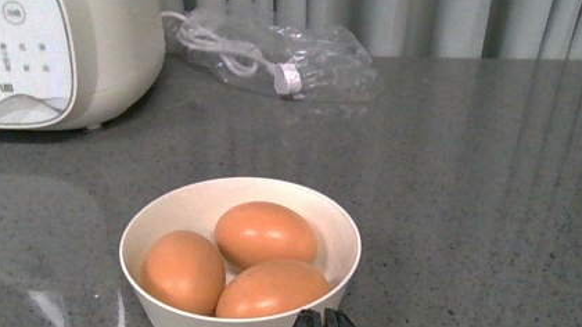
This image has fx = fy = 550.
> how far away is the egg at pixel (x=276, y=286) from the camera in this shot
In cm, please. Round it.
25
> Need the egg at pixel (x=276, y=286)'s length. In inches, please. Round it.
2
